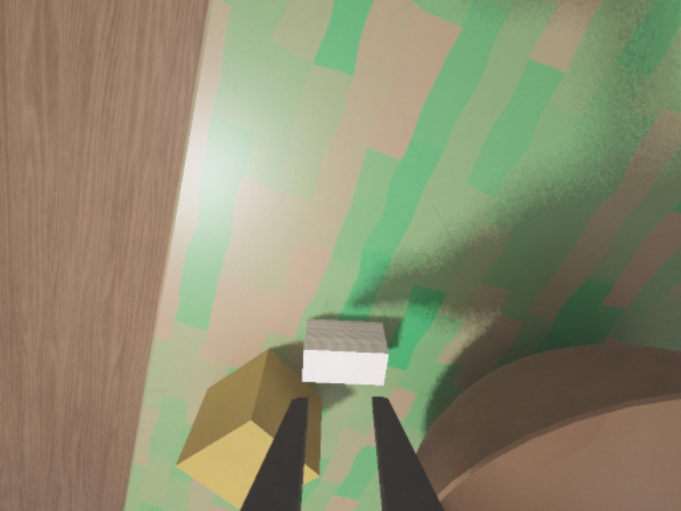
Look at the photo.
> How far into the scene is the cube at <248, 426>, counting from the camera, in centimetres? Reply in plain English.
From the viewpoint of this photo, the cube at <248, 426> is 15.7 cm away.
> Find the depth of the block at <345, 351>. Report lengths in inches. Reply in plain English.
Looking through the camera, the block at <345, 351> is about 6.7 in away.
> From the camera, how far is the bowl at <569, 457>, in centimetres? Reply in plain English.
The bowl at <569, 457> appears at a camera distance of 23.5 cm.
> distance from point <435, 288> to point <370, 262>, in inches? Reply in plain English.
Point <370, 262> lies at a distance from point <435, 288> of about 1.5 in.
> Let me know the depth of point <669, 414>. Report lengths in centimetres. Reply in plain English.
The range from the camera to point <669, 414> is 20.4 cm.
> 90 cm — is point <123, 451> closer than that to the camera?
No.
